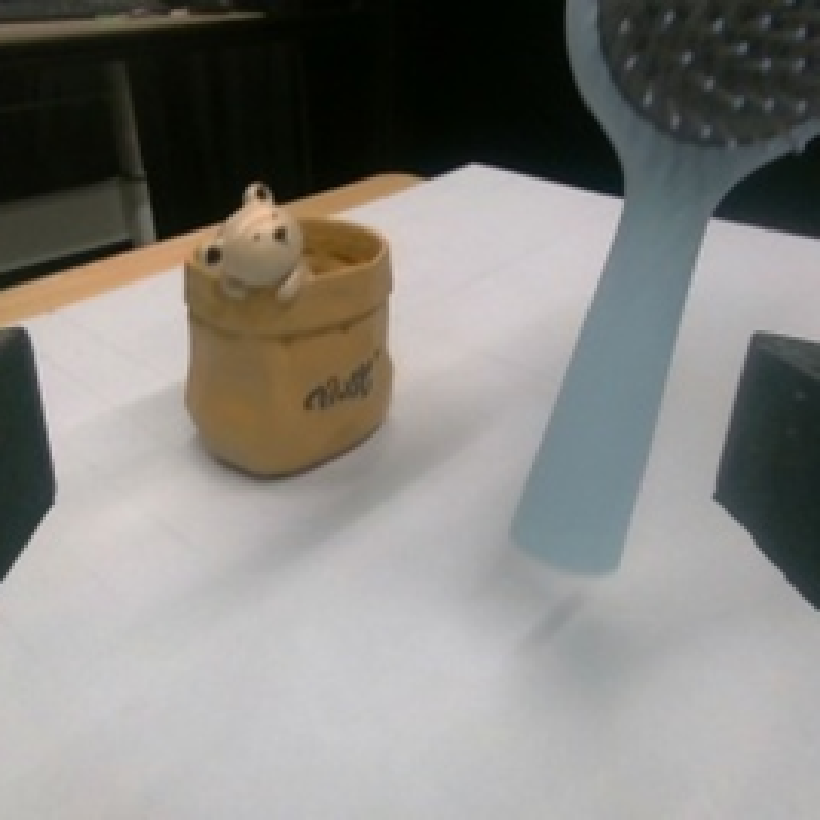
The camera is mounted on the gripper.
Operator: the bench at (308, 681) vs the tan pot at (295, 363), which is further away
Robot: The tan pot.
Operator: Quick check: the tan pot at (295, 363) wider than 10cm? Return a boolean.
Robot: False
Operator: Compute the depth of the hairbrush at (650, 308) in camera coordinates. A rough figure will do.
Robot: ~19cm.
